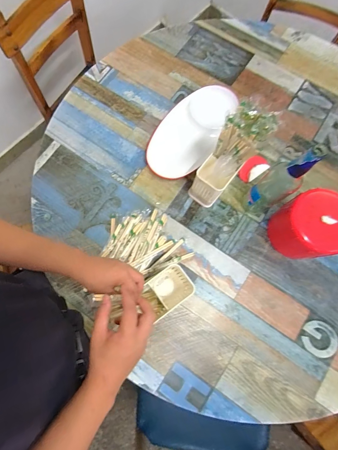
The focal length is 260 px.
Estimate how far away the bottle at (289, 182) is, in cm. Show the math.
Edge pixels: (245, 204), (326, 149)
Physical size ≈ 22.3 cm
Size in the image = √((326 − 245)² + (204 − 149)²) = 98 px
Depth = focal length × physical size / size in the image = 260 × 22.3 / 98 = 59.2 cm
